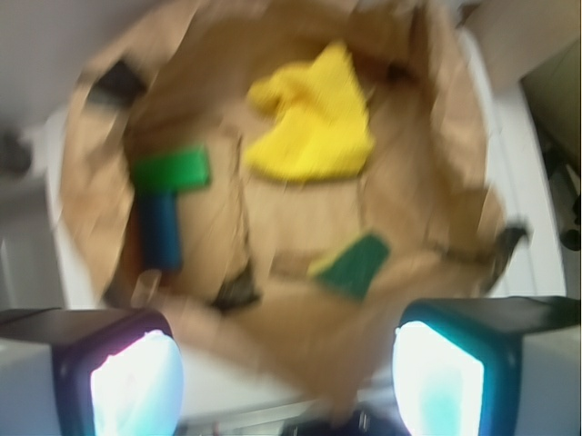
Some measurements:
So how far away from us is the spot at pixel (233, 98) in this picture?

10 in from the camera.

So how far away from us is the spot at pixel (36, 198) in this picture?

11 in from the camera.

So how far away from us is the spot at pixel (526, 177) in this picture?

10 in from the camera.

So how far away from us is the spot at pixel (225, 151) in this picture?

10 in from the camera.

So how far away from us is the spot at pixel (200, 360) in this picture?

10 in from the camera.

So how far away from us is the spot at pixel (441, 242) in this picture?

9 in from the camera.

